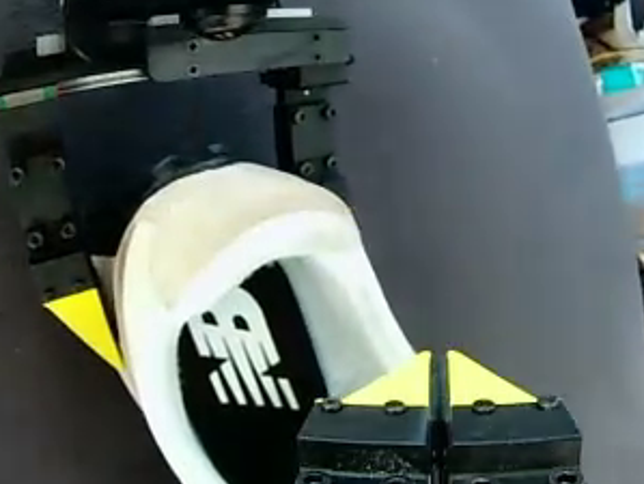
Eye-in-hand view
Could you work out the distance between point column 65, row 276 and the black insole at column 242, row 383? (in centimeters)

7.5

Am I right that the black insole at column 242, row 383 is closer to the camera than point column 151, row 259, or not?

no

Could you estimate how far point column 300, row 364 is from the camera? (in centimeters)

17.6

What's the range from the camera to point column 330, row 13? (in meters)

0.238

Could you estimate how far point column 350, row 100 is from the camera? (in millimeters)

242

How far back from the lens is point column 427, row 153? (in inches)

10.5

